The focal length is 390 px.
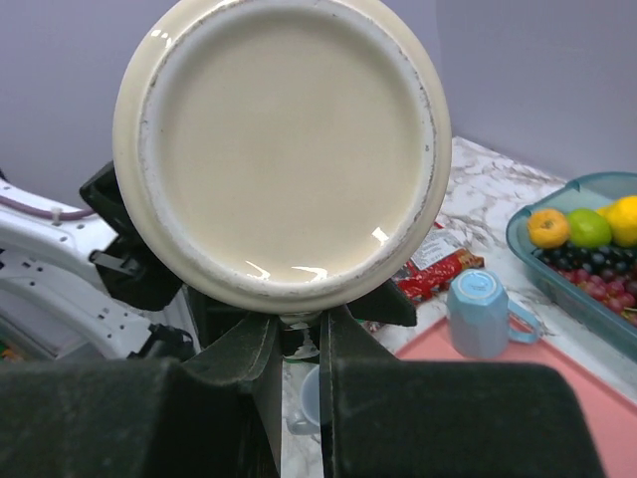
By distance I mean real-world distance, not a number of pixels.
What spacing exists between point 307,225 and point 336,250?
0.033 feet

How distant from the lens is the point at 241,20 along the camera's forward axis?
0.08 m

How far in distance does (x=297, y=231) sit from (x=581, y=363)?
547 millimetres

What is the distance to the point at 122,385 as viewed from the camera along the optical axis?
0.03 meters

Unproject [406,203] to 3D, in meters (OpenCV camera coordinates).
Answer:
(0.022, -0.010, 0.100)

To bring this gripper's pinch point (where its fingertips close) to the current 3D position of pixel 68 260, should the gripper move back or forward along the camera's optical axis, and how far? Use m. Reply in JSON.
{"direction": "forward", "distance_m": 0.208}

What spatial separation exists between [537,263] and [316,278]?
0.52m

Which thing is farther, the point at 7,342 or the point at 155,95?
the point at 7,342

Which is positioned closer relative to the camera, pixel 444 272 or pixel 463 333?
pixel 463 333

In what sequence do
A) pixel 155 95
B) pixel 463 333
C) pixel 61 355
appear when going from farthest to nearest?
pixel 61 355, pixel 463 333, pixel 155 95

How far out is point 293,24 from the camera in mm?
85

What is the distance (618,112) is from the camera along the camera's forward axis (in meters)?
0.60

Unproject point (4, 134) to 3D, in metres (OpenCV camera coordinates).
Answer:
(-0.488, -0.164, 0.595)

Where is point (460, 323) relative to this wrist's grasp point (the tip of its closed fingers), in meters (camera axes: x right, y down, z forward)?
(0.187, 0.087, 0.357)

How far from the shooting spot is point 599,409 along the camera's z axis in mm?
450

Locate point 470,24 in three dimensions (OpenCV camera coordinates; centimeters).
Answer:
(29.6, -43.0, 76.7)

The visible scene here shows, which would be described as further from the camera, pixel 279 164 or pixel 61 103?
pixel 61 103

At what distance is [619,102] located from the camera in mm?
593

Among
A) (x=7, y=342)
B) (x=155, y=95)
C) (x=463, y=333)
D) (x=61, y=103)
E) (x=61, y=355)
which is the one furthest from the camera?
(x=61, y=355)

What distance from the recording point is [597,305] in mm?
457

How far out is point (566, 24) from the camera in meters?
0.60

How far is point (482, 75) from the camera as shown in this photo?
805mm

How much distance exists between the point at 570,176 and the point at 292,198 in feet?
2.67

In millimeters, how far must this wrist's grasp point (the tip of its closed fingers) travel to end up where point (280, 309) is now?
47

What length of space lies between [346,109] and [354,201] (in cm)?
2.2

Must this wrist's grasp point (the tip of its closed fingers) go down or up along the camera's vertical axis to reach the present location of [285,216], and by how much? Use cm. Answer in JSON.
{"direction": "up", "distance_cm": 2.6}

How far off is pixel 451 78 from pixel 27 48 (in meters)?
0.80
